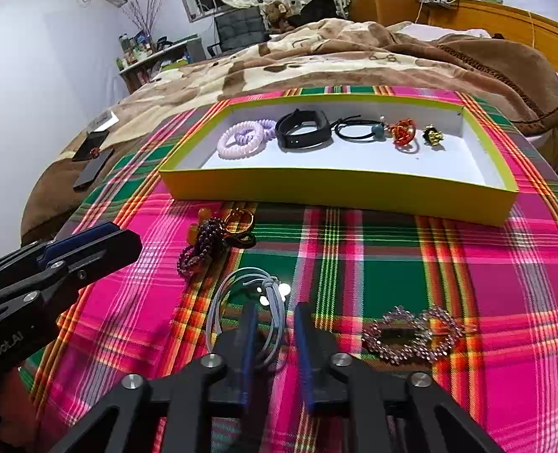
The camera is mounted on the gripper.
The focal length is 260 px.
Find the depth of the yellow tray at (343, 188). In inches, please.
6.4in
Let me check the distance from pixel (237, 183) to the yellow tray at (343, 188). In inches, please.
3.0in
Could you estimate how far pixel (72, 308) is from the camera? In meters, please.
0.161m
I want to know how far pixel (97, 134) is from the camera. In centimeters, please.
66.8cm
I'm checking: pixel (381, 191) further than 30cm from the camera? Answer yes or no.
no
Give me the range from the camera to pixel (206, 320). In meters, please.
0.137m
